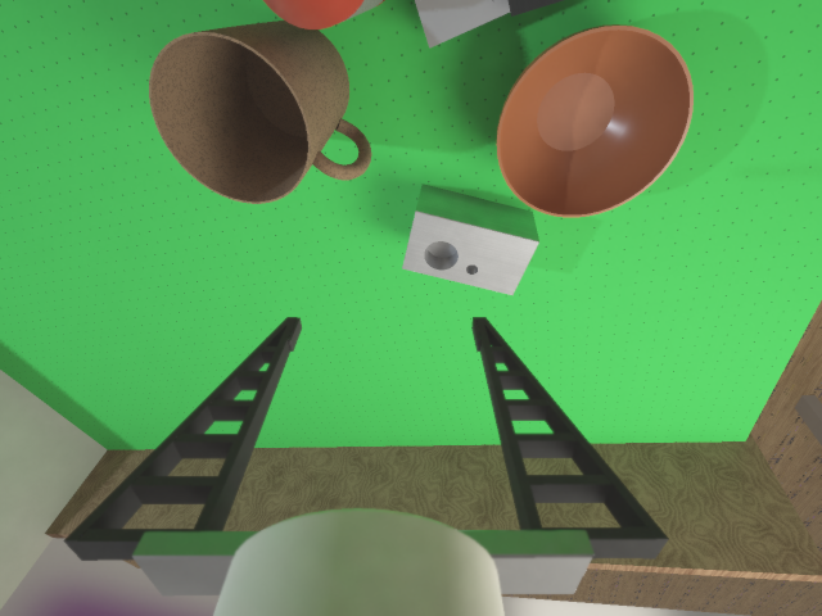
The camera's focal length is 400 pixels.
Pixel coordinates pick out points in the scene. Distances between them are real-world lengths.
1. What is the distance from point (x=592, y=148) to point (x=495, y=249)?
about 111mm
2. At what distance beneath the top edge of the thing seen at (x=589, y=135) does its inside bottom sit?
about 52mm
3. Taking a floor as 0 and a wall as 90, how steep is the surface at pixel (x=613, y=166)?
about 51°
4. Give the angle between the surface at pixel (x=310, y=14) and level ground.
about 61°
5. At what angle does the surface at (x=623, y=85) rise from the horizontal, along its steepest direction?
about 37°
